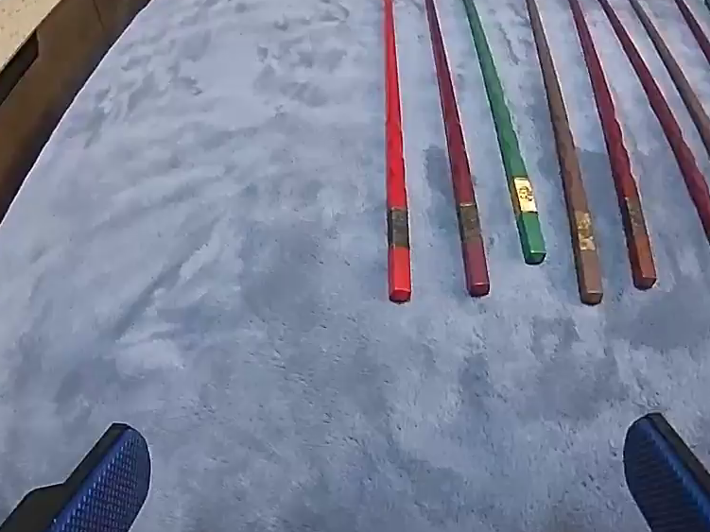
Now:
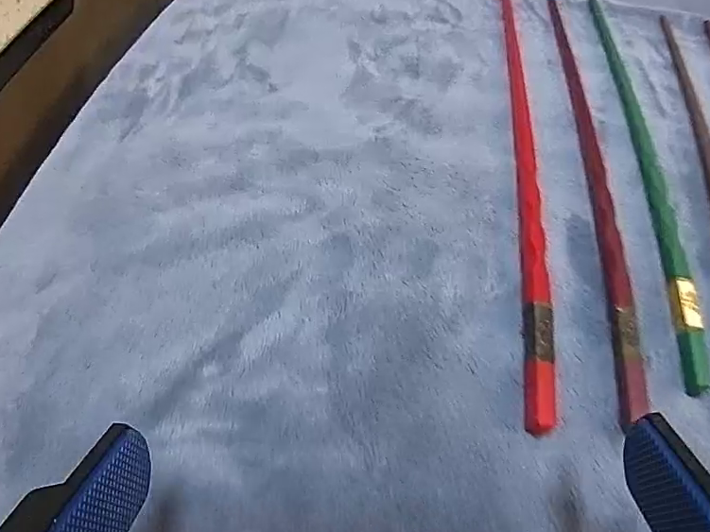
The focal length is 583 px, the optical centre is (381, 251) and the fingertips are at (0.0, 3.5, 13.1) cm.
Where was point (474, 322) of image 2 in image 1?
[348, 230]
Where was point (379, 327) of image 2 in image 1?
[276, 241]
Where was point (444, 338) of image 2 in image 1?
[326, 243]
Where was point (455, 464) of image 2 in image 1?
[335, 328]
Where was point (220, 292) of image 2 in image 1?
[164, 239]
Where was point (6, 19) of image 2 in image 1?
out of view
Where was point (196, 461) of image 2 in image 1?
[149, 352]
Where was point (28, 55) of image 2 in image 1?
[6, 94]
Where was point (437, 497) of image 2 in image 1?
[322, 352]
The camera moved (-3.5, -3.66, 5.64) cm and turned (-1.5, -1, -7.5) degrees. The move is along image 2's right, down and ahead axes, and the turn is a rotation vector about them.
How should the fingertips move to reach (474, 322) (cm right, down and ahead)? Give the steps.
Same point in image 1: (348, 230)
Lens distortion: small
Without the rotation = (348, 230) rotated by (1.5, 1, 7.5) degrees = (362, 211)
Disparity in x = 362 - 474 = -112 px
Pixels from centre = 362 - 381 = -19 px
Depth = (focal length * move right - pixels from centre * move ahead) / disparity = (583 * (-3.5) - (-19) * 5.64) / (-112) = (-2040.5 - (-107.16)) / (-112) = -1933.34 / (-112) = 17.3 cm
Right of the camera = (x - centre x) * depth / focal length = (474 - 381) * 17.3 / 583 = 2.8 cm
Down from the camera = (y - centre y) * depth / focal length = (322 - 251) * 17.3 / 583 = 2.1 cm
Offset = (right, down, depth) - fingertips = (2.8, 2.1, 17.3) - (0.0, 3.5, 13.1) = (2.8, -1.4, 4.2) cm
Between the fingers? no
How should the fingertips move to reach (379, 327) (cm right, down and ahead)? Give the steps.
Same point in image 1: (276, 241)
Lens distortion: small
Without the rotation = (276, 241) rotated by (1.5, 1, 7.5) degrees = (290, 213)
Disparity in y = 213 - 327 = -114 px
Pixels from centre = 213 - 251 = -38 px
Depth = (focal length * move down - pixels from centre * move ahead) / disparity = (583 * (-3.66) - (-38) * 5.64) / (-114) = (-2133.78 - (-214.32)) / (-114) = -1919.46 / (-114) = 16.8 cm
Right of the camera = (x - centre x) * depth / focal length = (379 - 381) * 16.8 / 583 = -0.1 cm
Down from the camera = (y - centre y) * depth / focal length = (327 - 251) * 16.8 / 583 = 2.2 cm
Offset = (right, down, depth) - fingertips = (-0.1, 2.2, 16.8) - (0.0, 3.5, 13.1) = (-0.1, -1.3, 3.7) cm
Between the fingers? no
